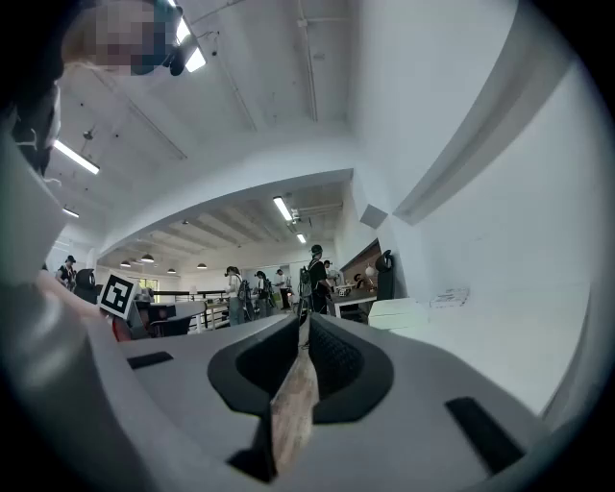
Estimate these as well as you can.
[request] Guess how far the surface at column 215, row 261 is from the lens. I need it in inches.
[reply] 213.3
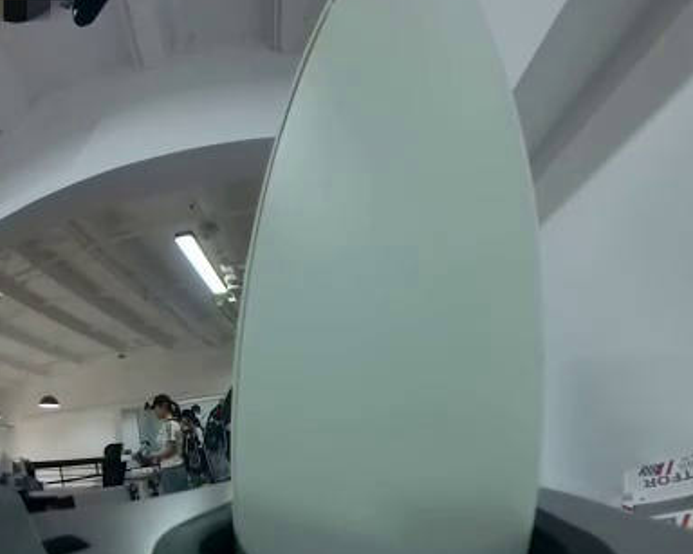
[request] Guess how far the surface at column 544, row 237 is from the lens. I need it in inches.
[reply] 21.3
